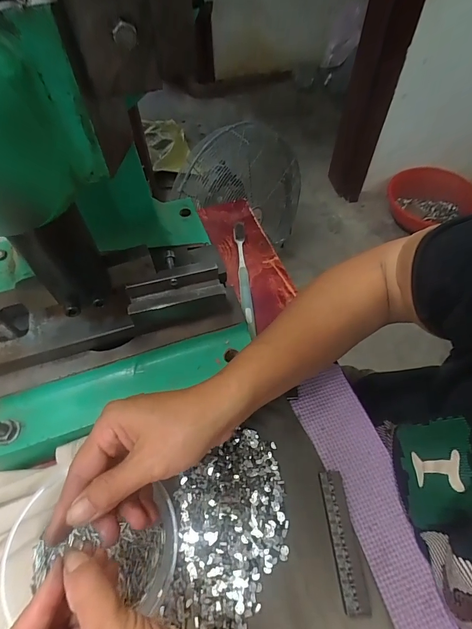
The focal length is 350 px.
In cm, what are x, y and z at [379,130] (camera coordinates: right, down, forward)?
(53.3, -68.3, 128.6)

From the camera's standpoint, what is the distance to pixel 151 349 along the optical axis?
0.327m

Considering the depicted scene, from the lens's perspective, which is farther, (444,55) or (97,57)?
(444,55)

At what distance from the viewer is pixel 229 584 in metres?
0.274

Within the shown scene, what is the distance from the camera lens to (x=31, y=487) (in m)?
0.304

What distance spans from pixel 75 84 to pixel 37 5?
31mm

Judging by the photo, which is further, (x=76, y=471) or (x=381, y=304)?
(x=381, y=304)

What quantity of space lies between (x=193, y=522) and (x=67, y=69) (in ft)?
1.069

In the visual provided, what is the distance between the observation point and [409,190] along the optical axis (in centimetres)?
155.4

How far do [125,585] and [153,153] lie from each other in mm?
2263

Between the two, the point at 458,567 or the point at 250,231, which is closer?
the point at 458,567

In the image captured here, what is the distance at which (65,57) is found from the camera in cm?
16.5

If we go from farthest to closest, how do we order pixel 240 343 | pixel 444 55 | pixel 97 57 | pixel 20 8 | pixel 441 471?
pixel 444 55 > pixel 240 343 > pixel 441 471 > pixel 97 57 > pixel 20 8

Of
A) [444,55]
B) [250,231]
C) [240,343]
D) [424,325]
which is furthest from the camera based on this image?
[444,55]

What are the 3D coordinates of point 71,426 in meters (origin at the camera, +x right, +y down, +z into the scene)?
(-0.143, 0.097, 0.301)

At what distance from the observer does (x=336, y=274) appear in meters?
0.332

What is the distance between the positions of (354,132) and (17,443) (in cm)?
149.6

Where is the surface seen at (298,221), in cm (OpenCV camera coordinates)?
(26.6, -39.5, 147.2)

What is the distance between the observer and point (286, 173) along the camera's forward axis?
1.203 m

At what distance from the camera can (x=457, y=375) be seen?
0.270 m

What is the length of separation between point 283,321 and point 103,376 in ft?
0.566

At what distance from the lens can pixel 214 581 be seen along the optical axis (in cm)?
27.4

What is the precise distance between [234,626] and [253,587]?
0.091ft
